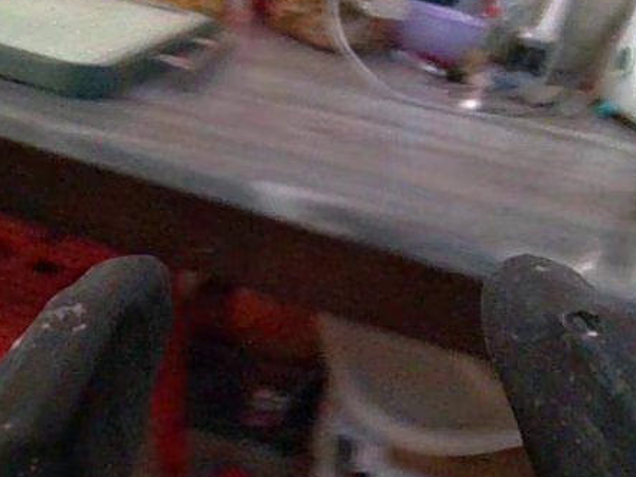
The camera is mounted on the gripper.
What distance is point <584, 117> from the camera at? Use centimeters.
63.6 cm
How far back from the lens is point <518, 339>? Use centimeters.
8.8 cm
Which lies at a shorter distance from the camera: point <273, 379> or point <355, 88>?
point <355, 88>
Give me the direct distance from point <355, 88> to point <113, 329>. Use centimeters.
45.8 cm
